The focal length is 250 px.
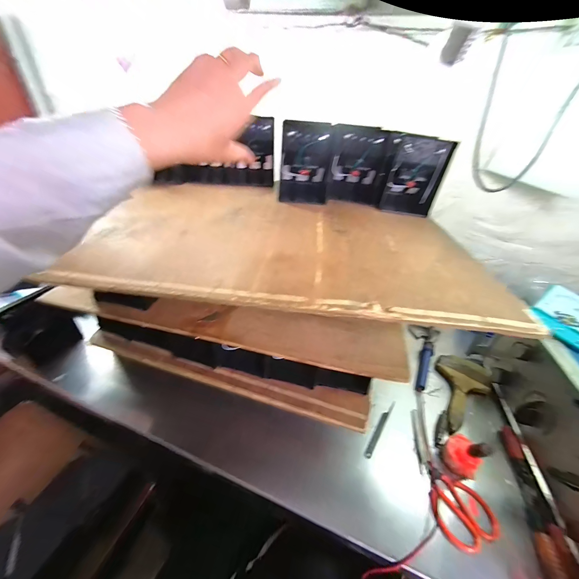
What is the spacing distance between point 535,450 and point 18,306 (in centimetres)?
90.4

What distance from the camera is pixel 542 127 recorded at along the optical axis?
0.574 meters

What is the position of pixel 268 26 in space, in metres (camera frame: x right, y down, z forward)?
(-0.050, -0.624, 0.600)

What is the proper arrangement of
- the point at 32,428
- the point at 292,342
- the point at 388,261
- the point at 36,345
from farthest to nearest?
the point at 32,428, the point at 36,345, the point at 292,342, the point at 388,261

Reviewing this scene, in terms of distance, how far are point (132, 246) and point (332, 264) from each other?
0.828ft

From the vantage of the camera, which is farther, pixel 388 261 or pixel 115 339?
pixel 115 339

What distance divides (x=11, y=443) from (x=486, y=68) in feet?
4.694

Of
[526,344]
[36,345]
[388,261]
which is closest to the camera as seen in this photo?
[388,261]

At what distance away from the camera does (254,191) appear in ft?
1.826

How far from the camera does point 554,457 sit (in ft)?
1.235

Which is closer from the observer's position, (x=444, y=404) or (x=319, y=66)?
(x=444, y=404)

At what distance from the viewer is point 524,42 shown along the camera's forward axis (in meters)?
0.520

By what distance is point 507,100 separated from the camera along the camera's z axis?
58.5cm

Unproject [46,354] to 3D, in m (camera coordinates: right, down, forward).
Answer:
(-0.496, 0.132, 0.515)

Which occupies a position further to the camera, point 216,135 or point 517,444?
point 517,444

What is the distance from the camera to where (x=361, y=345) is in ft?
1.305

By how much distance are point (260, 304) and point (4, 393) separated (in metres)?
1.565

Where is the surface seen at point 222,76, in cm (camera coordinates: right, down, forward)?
(-6.4, -20.2, 24.0)

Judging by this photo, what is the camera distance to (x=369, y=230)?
0.411 metres

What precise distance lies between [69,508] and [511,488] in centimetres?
74.8

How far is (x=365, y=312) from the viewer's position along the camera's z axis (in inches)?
9.84

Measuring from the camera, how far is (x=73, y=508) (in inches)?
18.01

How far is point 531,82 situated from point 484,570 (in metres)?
0.949
